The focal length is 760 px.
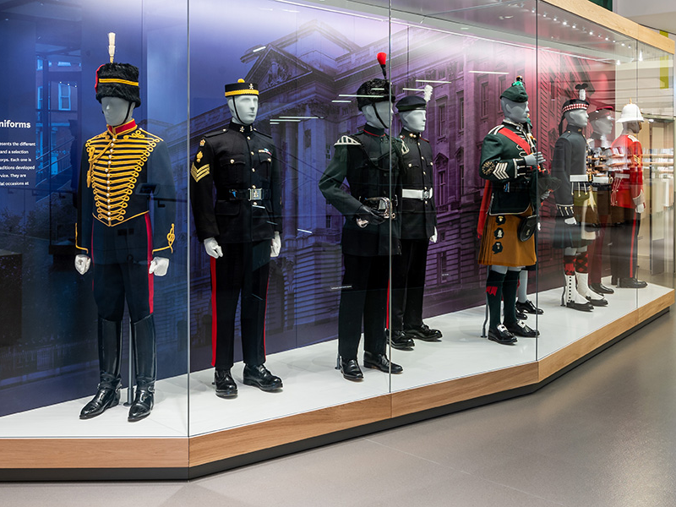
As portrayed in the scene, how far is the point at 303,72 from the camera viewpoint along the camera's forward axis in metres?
3.54

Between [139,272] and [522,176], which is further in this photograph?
[522,176]

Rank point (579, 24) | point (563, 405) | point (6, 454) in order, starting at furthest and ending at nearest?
point (579, 24) > point (563, 405) > point (6, 454)

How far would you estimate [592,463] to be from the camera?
334 cm

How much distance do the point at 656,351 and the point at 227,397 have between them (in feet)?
11.4

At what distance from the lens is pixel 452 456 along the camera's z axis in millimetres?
3432

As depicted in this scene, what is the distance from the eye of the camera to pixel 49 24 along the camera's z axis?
3.36 meters

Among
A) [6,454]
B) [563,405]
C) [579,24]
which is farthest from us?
[579,24]

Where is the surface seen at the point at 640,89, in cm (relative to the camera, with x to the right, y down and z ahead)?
(250, -135, 632)

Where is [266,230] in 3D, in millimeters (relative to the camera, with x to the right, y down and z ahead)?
(-330, -107, 3520)

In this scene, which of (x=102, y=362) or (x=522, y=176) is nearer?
(x=102, y=362)

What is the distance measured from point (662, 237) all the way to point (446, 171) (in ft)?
12.6

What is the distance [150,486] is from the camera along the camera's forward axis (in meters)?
3.12

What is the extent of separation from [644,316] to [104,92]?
494 centimetres

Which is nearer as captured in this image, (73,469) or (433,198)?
(73,469)

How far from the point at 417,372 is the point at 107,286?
5.33 feet

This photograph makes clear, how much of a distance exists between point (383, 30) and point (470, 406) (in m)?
2.03

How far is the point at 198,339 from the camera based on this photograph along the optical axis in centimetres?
342

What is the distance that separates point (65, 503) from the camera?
2.95 metres

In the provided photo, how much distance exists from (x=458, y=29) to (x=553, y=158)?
1.19 meters

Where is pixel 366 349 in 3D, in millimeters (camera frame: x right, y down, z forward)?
(144, 488, 3885)

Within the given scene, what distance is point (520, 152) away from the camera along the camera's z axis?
4.61 m

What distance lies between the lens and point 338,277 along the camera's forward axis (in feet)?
12.3
